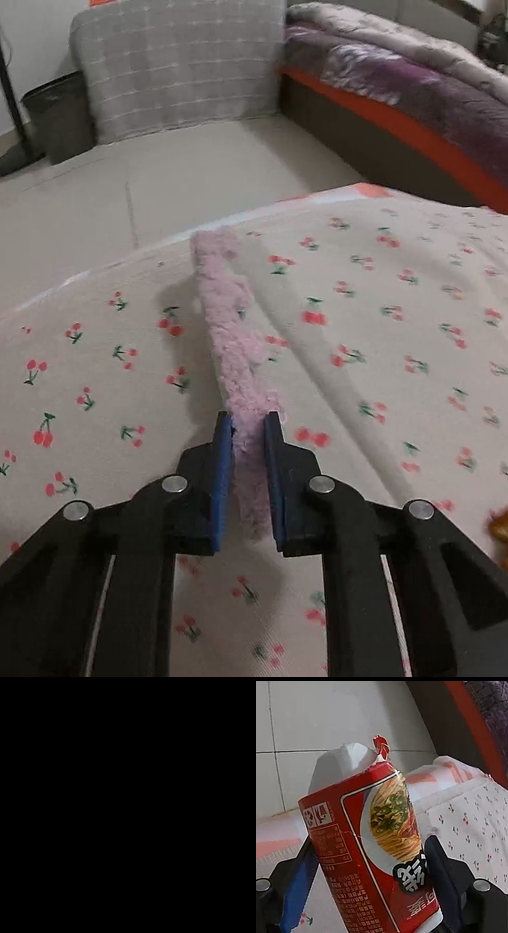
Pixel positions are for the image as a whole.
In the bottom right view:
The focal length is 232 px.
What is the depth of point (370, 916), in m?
0.089
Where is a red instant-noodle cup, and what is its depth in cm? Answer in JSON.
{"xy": [374, 850], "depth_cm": 9.0}
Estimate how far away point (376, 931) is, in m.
0.088
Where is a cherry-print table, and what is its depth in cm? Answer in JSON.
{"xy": [479, 824], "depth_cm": 37.0}
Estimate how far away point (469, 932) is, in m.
0.061
